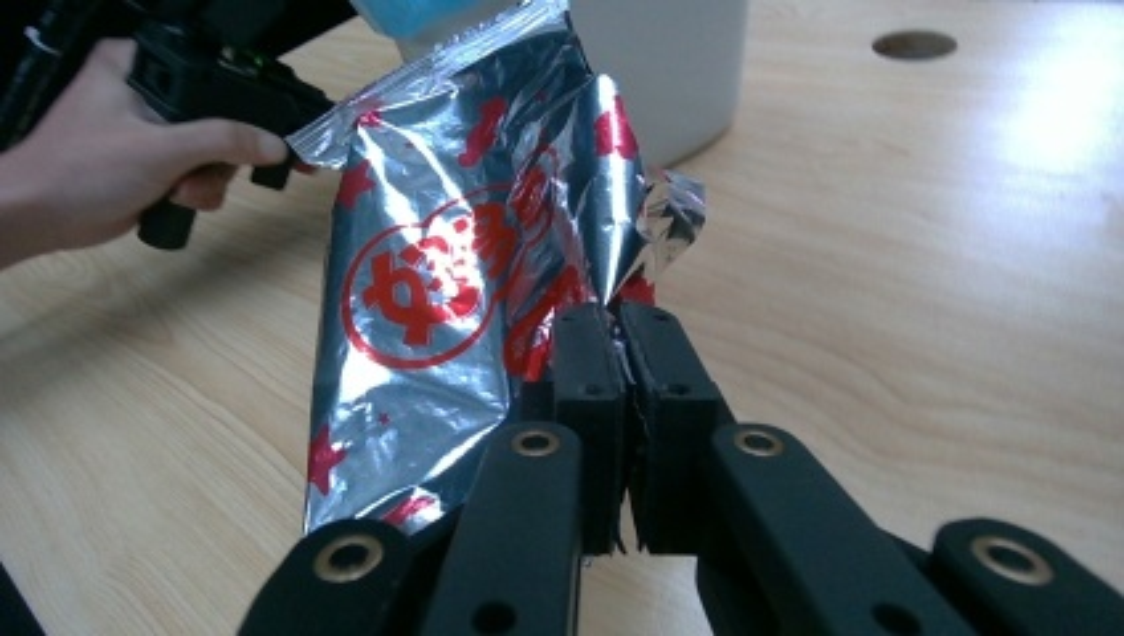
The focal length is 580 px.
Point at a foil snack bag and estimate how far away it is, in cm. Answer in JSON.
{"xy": [481, 144], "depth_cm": 15.5}
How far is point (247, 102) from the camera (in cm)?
27.3
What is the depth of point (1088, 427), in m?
0.184
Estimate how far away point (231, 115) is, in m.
0.273
